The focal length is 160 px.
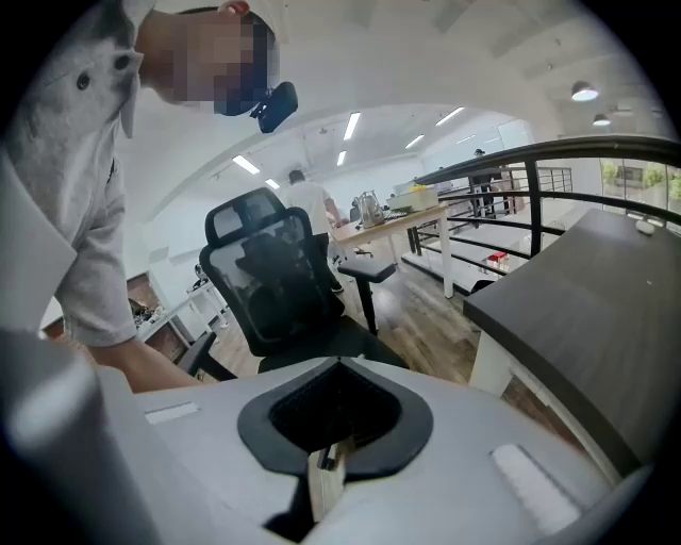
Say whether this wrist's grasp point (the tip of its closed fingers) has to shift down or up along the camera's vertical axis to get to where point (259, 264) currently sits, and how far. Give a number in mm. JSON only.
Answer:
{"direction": "up", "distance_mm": 104}

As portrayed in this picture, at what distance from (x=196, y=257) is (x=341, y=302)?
11.921ft

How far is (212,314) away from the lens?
2.622m

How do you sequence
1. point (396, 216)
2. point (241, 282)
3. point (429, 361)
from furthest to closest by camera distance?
point (396, 216), point (429, 361), point (241, 282)

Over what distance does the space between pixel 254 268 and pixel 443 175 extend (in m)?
1.462

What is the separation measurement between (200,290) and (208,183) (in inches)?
118.79

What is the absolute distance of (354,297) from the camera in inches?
72.37

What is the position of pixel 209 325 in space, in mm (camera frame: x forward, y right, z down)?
(2472, -2512, 917)

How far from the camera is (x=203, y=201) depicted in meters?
3.066

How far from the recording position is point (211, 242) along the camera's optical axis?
54.6 centimetres

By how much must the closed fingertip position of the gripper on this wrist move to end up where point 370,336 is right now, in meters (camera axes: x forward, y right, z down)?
(0.461, 0.114, 0.169)

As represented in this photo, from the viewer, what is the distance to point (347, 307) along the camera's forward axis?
5.615 feet

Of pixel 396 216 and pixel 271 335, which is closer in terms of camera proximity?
pixel 271 335

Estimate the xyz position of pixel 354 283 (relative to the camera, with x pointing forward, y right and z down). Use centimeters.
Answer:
(216.9, 17.7, 9.5)

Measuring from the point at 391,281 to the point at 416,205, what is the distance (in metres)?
1.002

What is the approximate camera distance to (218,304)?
2.889m

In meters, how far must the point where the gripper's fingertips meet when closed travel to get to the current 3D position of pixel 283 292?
0.609

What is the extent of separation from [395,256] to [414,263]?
13.10 inches

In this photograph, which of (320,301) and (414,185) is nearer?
(320,301)

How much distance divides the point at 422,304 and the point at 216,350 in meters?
2.532

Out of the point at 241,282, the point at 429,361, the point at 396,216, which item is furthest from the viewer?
the point at 396,216

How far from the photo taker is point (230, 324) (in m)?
2.363

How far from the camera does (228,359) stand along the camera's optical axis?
59.07 inches

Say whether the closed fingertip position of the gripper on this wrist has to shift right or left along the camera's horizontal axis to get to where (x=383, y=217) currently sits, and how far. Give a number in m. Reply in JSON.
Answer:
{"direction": "right", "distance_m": 0.285}

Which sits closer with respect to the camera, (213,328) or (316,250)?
(316,250)

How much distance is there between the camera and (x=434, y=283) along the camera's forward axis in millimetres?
1476

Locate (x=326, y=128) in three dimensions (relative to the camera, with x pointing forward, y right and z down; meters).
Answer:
(2.826, -0.349, -3.313)
